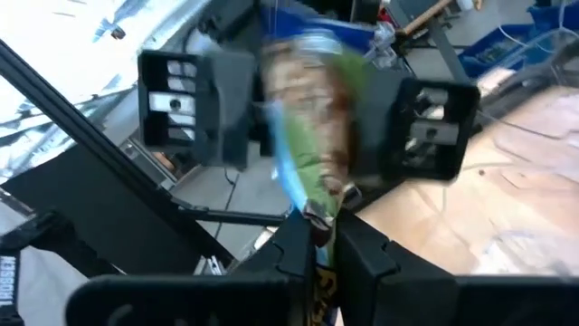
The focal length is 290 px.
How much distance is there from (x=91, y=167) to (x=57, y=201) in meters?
0.488

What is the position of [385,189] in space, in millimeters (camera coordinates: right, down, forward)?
(192, 52, 590)

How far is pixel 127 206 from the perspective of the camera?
267.7 centimetres

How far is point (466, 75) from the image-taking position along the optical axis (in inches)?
90.33

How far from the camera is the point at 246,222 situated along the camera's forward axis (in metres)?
0.605

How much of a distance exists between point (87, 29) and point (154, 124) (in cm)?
450.3

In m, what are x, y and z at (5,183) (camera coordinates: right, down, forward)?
(-1.989, 0.134, 2.017)

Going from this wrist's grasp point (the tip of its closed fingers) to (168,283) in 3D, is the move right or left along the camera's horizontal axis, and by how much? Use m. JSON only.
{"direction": "left", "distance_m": 0.025}

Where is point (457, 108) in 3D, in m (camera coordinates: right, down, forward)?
(0.092, -0.031, 0.159)

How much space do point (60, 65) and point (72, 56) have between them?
18.9cm

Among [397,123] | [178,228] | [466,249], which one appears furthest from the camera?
[178,228]

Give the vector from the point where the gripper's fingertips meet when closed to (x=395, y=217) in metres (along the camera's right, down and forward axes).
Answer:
(0.177, 0.077, 0.410)

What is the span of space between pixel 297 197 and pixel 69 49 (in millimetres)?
4542

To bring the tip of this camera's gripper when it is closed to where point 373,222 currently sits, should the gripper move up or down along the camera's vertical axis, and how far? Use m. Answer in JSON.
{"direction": "down", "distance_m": 0.091}

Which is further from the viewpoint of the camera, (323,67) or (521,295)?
(323,67)

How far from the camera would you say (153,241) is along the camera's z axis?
2678 mm

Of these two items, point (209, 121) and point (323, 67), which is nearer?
point (323, 67)

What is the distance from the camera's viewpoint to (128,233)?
2.536m

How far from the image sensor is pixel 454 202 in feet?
1.502

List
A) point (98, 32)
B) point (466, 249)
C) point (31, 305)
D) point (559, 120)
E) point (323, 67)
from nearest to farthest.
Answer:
point (323, 67), point (466, 249), point (559, 120), point (31, 305), point (98, 32)

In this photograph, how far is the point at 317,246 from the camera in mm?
87

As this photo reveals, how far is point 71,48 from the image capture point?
349.1 cm

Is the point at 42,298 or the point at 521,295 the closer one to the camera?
the point at 521,295

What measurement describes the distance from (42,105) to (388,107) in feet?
1.948

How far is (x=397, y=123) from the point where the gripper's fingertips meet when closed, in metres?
0.070

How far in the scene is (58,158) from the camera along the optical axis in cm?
243.1

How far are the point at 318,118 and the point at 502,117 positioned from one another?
22.34 inches
